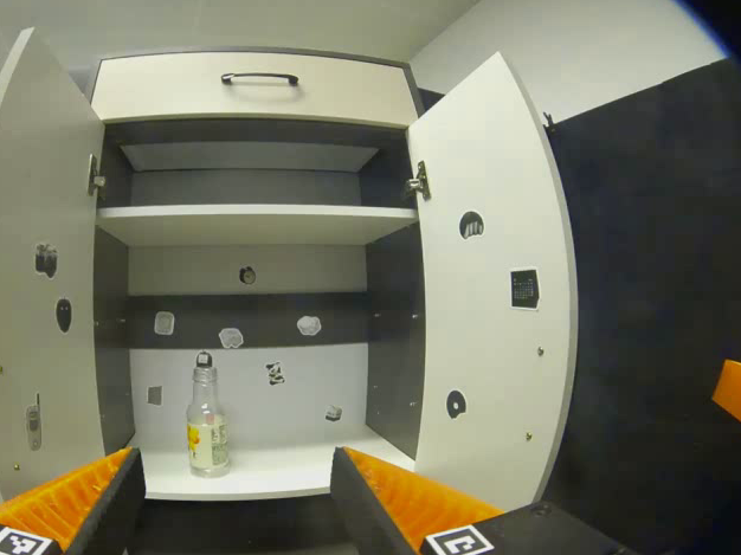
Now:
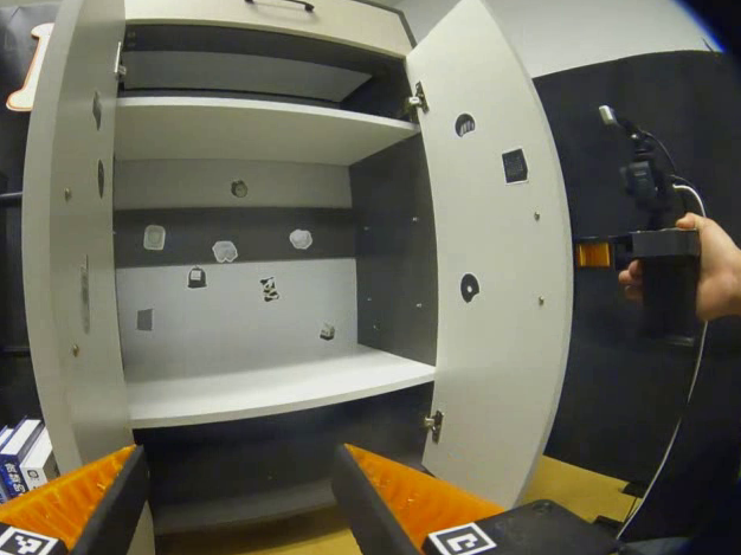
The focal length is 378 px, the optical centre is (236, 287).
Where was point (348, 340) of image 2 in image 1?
[355, 422]
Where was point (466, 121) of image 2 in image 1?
[473, 221]
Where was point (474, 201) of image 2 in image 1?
[470, 314]
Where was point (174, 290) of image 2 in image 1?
[182, 371]
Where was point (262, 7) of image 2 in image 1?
[240, 88]
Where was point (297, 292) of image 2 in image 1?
[304, 377]
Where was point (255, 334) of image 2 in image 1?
[258, 415]
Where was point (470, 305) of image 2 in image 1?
[454, 422]
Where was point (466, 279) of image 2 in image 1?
[453, 396]
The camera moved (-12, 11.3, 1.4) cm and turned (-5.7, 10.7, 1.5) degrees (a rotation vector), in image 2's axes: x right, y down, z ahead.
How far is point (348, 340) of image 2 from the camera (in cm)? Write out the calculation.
Same point in image 1: (355, 422)
Lens distortion: too large to triangulate
Depth ≈ 75.9 cm
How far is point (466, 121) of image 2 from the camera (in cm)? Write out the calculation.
Same point in image 1: (473, 221)
Lens distortion: too large to triangulate
Depth ≈ 39.1 cm
